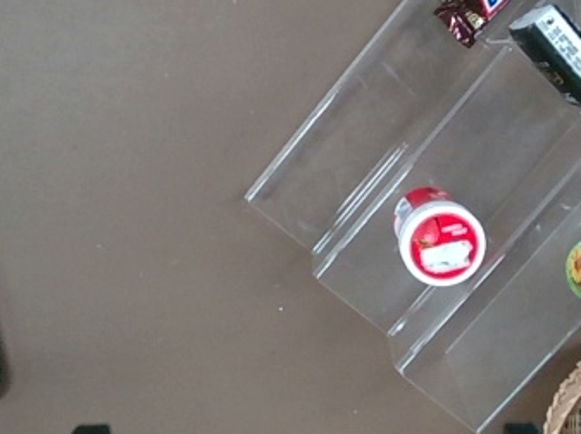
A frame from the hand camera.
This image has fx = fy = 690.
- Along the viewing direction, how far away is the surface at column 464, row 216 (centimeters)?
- 38.8 cm
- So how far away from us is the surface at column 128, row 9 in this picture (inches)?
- 23.1 in
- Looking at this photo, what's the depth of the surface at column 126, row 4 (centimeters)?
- 58.7 cm
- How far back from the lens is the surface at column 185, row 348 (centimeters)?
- 65.0 cm
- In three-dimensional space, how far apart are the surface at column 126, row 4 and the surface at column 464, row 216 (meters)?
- 0.357 m
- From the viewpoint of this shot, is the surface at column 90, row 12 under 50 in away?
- yes
